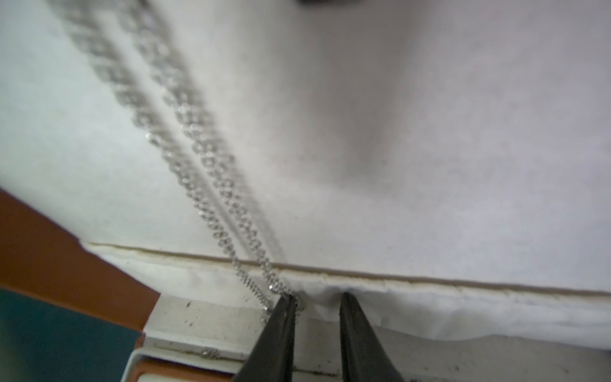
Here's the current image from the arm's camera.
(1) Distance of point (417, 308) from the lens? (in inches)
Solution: I'd say 4 in.
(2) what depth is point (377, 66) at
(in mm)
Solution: Estimated at 37 mm.
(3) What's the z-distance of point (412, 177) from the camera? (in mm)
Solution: About 51 mm.
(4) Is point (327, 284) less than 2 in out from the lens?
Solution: Nope
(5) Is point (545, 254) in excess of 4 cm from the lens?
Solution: Yep
